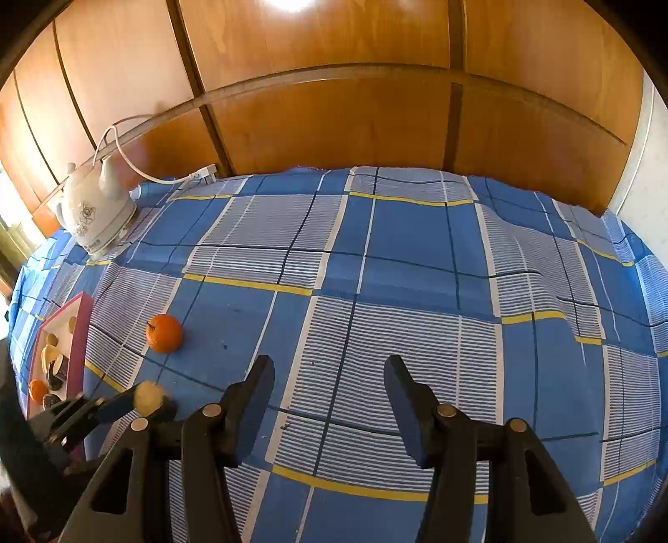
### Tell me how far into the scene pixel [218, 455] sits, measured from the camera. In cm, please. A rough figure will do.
Roughly 6cm from the viewpoint.

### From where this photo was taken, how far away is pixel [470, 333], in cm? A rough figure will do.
Pixel [470, 333] sits about 19cm away.

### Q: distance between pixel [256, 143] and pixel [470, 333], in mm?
407mm or so.

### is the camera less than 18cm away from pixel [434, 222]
no

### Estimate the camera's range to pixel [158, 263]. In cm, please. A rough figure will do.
About 29cm from the camera.

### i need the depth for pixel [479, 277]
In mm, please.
Roughly 221mm.

